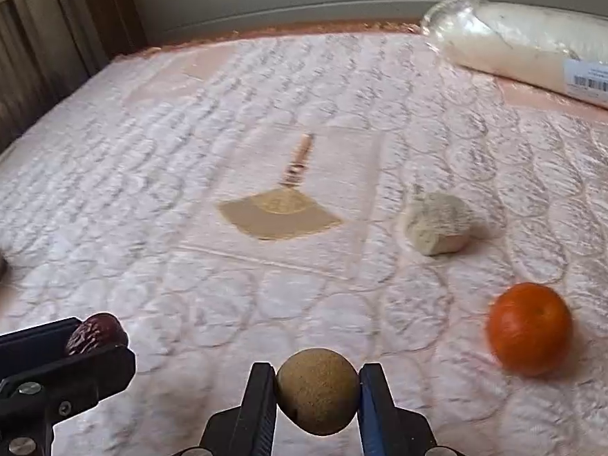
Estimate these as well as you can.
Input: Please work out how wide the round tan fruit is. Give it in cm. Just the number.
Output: 2.4
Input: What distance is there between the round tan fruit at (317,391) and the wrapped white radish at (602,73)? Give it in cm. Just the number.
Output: 29.9
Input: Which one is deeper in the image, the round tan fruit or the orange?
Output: orange
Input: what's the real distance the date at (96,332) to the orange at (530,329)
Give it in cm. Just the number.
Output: 15.7
